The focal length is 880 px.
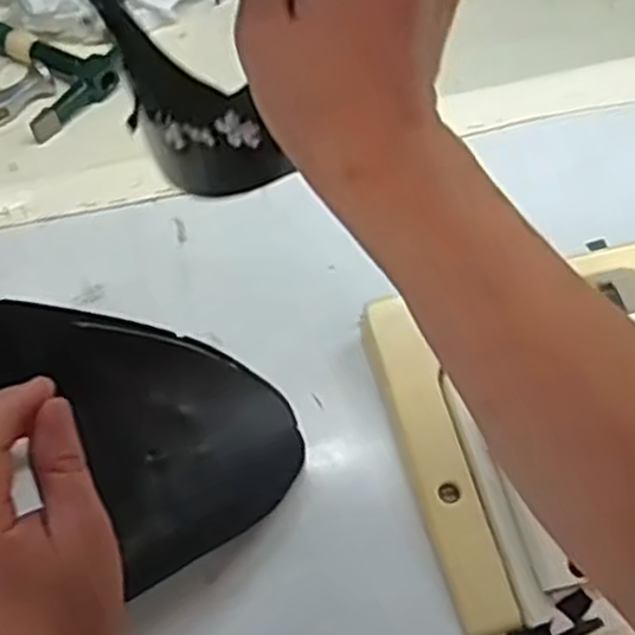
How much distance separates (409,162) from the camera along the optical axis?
0.943 ft

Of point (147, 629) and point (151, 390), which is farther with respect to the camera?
point (151, 390)

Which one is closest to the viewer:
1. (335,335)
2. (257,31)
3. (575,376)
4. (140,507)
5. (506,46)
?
(257,31)

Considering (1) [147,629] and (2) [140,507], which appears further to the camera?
(2) [140,507]

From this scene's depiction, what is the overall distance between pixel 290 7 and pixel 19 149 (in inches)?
21.65

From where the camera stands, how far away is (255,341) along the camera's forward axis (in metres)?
0.55

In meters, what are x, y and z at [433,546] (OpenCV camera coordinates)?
(0.060, 0.121, 0.461)

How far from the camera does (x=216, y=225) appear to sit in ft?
1.97

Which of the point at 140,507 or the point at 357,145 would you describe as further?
the point at 140,507

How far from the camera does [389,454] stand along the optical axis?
1.624 feet

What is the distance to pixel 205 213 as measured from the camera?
60.5cm

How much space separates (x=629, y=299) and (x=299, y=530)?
23.8 centimetres

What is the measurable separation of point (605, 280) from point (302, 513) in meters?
0.23

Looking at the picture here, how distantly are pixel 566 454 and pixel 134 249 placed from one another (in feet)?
1.21

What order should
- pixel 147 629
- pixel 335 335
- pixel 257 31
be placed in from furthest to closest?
pixel 335 335 → pixel 147 629 → pixel 257 31

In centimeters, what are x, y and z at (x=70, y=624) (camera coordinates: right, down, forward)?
(-9.5, 11.8, 32.8)

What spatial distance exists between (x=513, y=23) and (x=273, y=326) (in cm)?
50.4

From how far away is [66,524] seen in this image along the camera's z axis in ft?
1.09

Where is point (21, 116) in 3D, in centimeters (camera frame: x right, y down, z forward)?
(-26.2, -17.8, 76.9)

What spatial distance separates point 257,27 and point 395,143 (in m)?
0.06

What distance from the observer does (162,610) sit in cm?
43.5

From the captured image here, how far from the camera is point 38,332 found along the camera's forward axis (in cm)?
46.7

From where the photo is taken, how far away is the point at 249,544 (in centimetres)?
46.4
